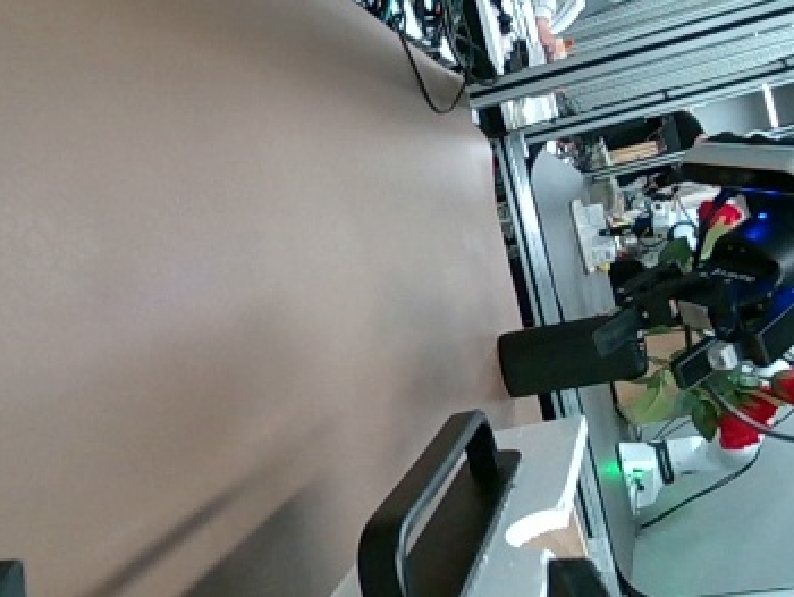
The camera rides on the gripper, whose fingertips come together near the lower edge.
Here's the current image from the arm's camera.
The lateral offset of the handle seen at (429, 552) from the gripper fingertips is four centimetres right.
